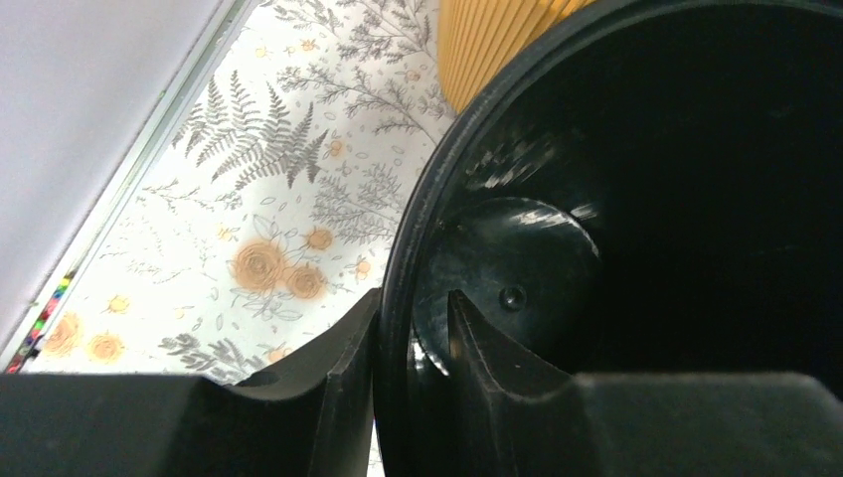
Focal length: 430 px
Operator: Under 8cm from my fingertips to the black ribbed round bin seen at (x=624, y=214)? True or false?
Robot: False.
